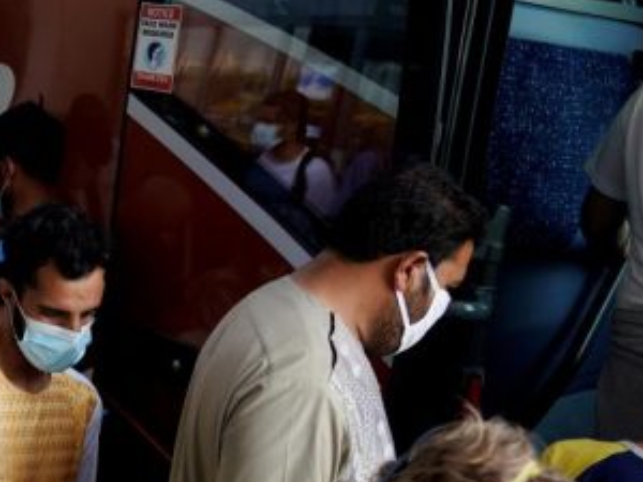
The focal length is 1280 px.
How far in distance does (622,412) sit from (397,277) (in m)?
0.92

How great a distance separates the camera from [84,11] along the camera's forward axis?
382 cm

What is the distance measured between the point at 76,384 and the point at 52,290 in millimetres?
301

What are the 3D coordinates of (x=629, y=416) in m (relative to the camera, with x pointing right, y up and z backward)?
(0.67, -0.38, -2.93)

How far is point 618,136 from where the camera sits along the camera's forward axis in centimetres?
300

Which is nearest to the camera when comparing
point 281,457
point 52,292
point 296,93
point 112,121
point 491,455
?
point 491,455

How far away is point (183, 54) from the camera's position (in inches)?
134

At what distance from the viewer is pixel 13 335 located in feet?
8.73

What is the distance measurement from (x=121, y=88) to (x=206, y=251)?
0.65 metres

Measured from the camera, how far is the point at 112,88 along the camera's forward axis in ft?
12.1

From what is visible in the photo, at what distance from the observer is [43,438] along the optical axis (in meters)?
2.72

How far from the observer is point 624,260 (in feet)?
12.3

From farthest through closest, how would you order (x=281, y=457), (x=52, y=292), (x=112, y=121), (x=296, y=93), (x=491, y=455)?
(x=112, y=121), (x=296, y=93), (x=52, y=292), (x=281, y=457), (x=491, y=455)

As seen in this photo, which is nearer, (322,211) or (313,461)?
(313,461)

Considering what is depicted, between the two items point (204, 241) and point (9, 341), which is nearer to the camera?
point (9, 341)

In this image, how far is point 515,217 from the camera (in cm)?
362

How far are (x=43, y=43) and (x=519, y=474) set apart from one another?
281 cm

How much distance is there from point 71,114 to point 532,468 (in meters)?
2.56

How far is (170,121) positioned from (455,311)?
1118mm

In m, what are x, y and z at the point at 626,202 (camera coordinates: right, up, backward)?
(0.69, 0.09, -3.04)

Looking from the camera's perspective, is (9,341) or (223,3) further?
(223,3)

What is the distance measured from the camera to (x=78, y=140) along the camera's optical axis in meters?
3.80

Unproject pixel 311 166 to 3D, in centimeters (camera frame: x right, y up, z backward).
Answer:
(-2, 18, -307)
